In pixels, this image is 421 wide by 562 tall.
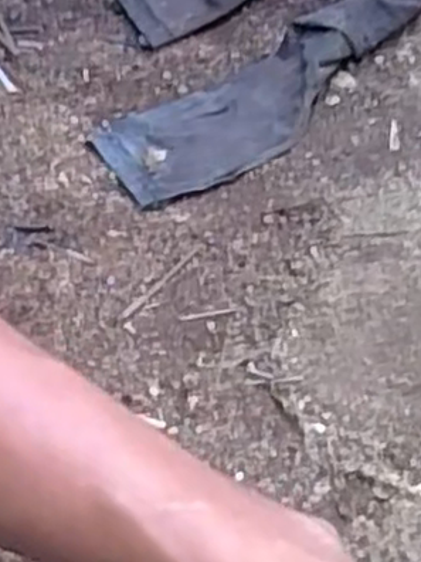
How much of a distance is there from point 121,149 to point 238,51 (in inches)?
6.54

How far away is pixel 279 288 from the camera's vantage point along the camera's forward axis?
635 millimetres

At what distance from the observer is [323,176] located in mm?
708

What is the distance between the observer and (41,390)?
0.961 ft

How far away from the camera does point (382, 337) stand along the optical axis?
1.966 feet

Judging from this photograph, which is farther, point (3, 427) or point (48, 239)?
point (48, 239)

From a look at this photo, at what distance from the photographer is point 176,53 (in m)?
0.813

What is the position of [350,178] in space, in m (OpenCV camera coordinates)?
(0.108, -0.079, 0.702)

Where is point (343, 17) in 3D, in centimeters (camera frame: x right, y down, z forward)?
(11.2, -22.0, 75.7)

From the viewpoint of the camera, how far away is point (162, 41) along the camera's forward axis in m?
0.822

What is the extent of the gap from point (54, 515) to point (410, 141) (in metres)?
0.526

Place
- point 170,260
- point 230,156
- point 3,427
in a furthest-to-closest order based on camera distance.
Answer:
1. point 230,156
2. point 170,260
3. point 3,427

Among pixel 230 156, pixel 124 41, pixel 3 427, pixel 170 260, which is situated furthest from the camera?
pixel 124 41

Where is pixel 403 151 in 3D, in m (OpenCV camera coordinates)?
(0.152, -0.103, 0.717)

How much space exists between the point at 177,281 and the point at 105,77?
24.3cm

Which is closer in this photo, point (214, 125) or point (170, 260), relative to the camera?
point (170, 260)

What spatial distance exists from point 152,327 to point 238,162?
0.171 m

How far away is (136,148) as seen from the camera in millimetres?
729

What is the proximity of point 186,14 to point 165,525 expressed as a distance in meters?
0.652

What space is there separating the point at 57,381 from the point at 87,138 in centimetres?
46.9

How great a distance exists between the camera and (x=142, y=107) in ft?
2.506

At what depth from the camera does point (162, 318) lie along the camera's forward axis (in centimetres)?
62.5
